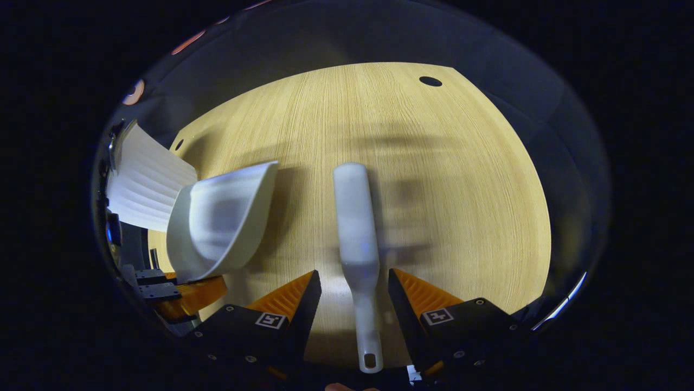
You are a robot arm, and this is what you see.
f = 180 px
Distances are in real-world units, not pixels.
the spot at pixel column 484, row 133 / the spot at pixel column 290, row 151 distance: 13 in.
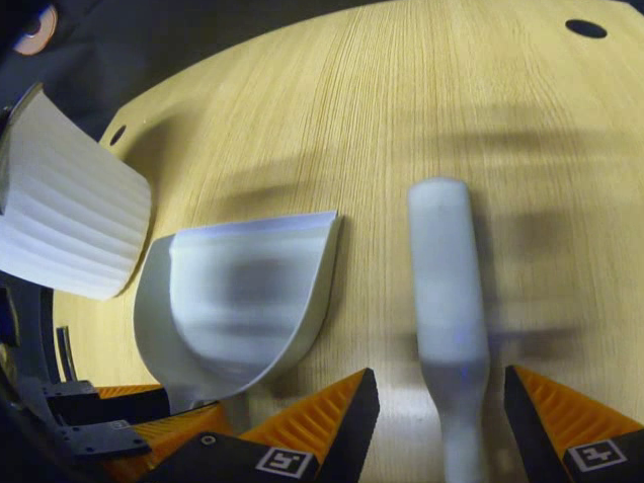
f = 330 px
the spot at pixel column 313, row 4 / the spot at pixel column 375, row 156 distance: 14 in.
